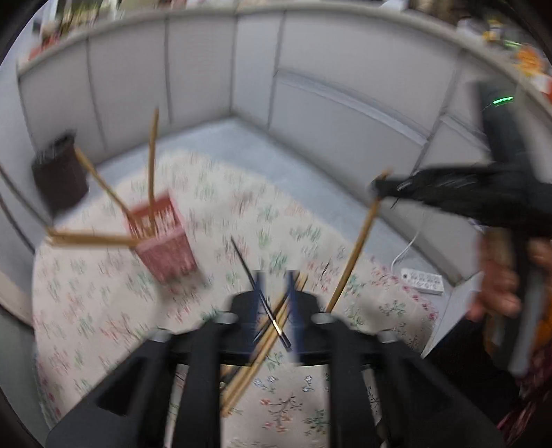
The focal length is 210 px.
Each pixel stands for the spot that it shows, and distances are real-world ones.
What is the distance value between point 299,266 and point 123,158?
1.145 meters

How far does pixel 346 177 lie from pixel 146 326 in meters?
0.844

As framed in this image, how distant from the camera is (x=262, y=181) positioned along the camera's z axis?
0.461m

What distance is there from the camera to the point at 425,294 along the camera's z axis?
0.610 m

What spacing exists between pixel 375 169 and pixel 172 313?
2.515 feet

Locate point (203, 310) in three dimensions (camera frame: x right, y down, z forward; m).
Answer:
(-0.101, 0.121, 0.269)

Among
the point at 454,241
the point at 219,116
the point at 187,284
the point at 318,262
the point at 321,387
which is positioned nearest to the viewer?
the point at 321,387

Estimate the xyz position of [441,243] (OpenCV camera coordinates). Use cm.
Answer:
(60.3, 7.0, 60.9)

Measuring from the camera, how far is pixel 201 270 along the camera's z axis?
12.30 inches

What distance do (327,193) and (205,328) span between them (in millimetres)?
868

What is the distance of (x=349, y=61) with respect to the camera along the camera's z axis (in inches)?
21.90

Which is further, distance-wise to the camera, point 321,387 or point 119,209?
point 119,209

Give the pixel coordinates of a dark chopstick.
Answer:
[255,285]

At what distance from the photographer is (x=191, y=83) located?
926 mm

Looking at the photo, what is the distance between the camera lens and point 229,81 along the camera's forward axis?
107.2 centimetres

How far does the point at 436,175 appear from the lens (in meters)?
0.104

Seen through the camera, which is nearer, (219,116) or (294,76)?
(294,76)

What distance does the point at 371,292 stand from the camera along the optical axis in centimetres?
31.2
